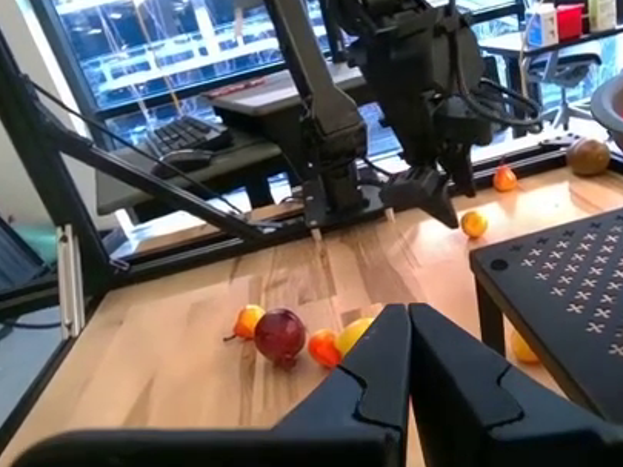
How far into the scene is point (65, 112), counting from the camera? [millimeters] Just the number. 713
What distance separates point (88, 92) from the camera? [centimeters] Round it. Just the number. 362
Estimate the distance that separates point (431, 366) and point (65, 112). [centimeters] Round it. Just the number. 75
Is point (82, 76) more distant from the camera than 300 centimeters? Yes.
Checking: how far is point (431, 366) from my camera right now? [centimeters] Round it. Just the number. 8
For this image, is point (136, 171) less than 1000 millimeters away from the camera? Yes.
